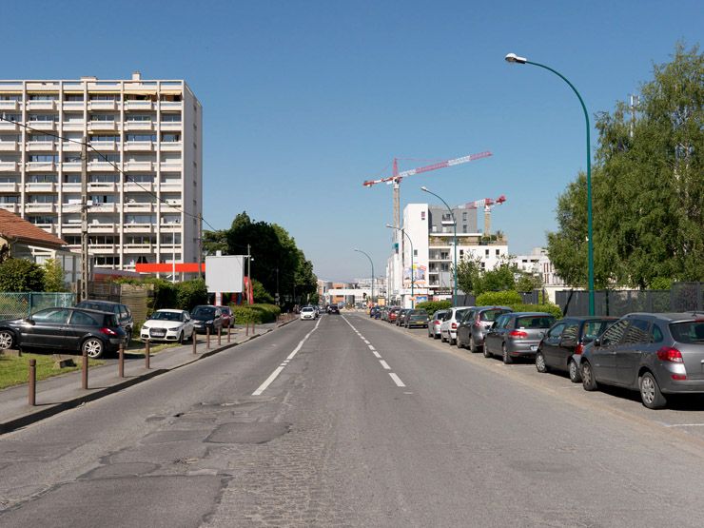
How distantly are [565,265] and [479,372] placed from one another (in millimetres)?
31423

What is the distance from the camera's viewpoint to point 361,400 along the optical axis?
12.4 m

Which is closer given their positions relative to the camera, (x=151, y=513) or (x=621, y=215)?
(x=151, y=513)

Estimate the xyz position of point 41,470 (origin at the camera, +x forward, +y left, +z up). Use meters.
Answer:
(7.13, 3.07, -2.04)

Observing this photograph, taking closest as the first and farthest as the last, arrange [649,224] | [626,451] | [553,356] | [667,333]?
1. [626,451]
2. [667,333]
3. [553,356]
4. [649,224]

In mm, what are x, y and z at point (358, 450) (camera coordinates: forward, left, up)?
(7910, -68, -2048)

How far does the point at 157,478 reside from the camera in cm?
670

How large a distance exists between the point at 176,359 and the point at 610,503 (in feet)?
59.9

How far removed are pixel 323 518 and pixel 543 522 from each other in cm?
161

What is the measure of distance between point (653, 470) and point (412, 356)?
16.9 metres

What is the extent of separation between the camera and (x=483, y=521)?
5250 millimetres

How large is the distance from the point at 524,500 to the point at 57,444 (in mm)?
5574

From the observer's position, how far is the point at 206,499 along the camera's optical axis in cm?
590

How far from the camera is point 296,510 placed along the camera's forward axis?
18.3 feet

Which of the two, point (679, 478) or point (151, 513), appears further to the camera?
point (679, 478)

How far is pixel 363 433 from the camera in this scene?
355 inches

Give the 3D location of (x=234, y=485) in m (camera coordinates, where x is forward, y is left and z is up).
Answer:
(6.39, 1.04, -1.97)

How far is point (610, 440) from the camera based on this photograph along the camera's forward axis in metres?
8.67

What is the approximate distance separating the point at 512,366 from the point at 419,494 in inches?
562

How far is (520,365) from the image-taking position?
794 inches

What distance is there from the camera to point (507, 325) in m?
20.7

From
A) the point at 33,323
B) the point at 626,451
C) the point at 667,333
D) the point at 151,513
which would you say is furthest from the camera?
the point at 33,323
